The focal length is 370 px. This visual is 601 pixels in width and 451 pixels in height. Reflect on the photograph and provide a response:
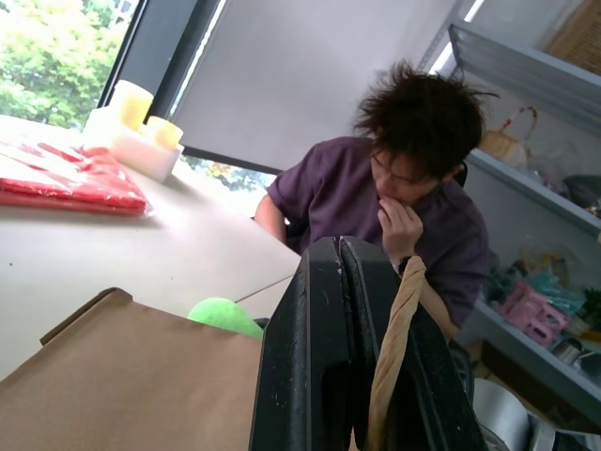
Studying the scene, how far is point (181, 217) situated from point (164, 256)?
0.430ft

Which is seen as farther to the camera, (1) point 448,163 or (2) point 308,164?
(2) point 308,164

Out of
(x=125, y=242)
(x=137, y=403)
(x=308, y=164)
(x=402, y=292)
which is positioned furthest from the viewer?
(x=308, y=164)

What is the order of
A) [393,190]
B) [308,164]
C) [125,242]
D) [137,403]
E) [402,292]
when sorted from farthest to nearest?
[308,164], [393,190], [125,242], [137,403], [402,292]

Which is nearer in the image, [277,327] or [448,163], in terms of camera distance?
[277,327]

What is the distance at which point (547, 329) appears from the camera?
1358 millimetres

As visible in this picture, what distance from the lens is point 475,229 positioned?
0.844 metres

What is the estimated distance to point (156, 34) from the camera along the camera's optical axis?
36.42 inches

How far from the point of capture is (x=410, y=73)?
696 millimetres

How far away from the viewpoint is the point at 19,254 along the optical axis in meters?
0.323

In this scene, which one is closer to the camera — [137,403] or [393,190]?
[137,403]

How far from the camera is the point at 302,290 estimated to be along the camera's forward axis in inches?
2.96

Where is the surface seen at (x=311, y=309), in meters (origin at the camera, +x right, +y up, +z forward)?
(0.002, -0.014, 0.064)

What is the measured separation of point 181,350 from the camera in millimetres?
217

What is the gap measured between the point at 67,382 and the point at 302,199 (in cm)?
83.4

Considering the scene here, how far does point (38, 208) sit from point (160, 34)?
70.8cm

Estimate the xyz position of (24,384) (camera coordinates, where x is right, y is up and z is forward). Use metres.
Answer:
(-0.128, -0.073, 0.170)

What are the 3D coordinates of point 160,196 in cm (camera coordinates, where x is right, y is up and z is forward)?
(-22.4, 4.9, 59.2)

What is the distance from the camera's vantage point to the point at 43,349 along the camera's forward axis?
0.183 meters

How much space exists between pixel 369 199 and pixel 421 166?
0.201 m

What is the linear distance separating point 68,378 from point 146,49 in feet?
3.188

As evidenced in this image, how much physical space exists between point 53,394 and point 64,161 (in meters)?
0.380

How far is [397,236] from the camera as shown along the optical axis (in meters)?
0.735
